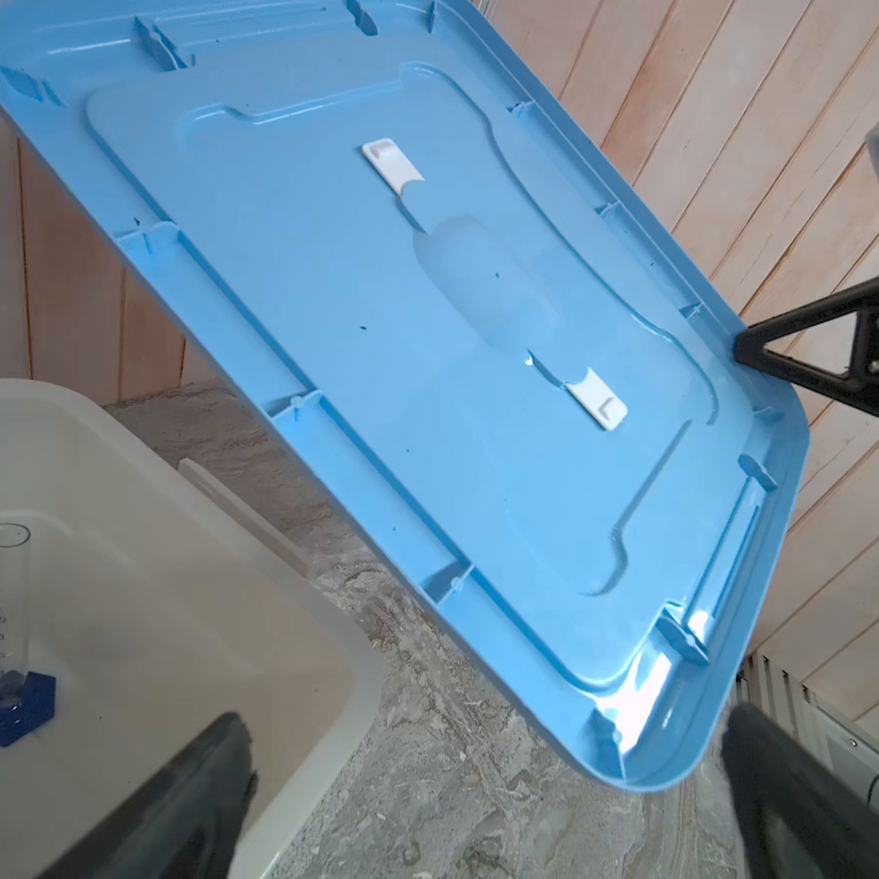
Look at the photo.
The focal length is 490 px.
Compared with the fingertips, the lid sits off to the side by 2.0 centimetres left.
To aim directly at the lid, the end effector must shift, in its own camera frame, up.
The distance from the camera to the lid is 20.1 centimetres.
